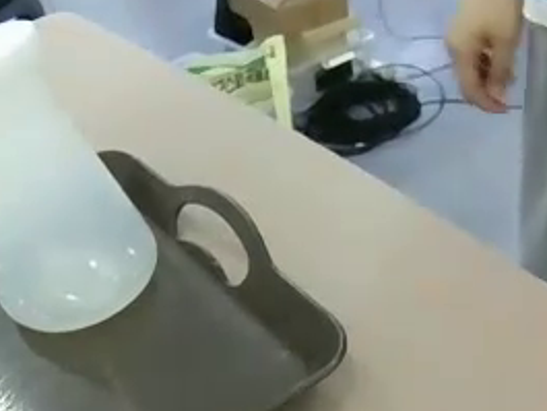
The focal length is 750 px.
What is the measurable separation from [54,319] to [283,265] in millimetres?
142

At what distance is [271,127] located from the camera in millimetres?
593

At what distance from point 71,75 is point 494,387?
21.93 inches

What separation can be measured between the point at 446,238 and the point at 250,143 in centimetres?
18.8

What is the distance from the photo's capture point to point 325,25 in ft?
7.44

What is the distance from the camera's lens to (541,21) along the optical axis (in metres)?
0.64

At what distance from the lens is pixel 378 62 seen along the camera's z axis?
2.57m

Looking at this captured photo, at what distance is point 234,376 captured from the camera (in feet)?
1.27

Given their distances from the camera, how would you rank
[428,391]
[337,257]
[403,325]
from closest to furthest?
[428,391] → [403,325] → [337,257]

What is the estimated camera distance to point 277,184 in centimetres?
52.7

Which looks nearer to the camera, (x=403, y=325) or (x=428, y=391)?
(x=428, y=391)

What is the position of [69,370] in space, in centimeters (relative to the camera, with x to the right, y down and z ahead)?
(-11.6, 9.3, 40.8)

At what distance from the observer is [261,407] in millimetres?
335

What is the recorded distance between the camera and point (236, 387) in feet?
1.25

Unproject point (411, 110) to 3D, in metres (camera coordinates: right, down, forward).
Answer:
(0.416, -0.292, 2.230)

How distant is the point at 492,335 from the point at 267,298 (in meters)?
0.12

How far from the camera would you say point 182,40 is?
9.745ft

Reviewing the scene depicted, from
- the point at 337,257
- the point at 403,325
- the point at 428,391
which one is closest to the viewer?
the point at 428,391

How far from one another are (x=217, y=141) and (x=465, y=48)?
27.9 cm

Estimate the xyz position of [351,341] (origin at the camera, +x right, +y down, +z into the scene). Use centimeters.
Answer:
(4.3, 7.3, 39.8)

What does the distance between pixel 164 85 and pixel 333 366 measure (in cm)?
40.8

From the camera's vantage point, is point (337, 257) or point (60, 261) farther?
point (337, 257)

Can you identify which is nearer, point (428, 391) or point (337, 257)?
point (428, 391)
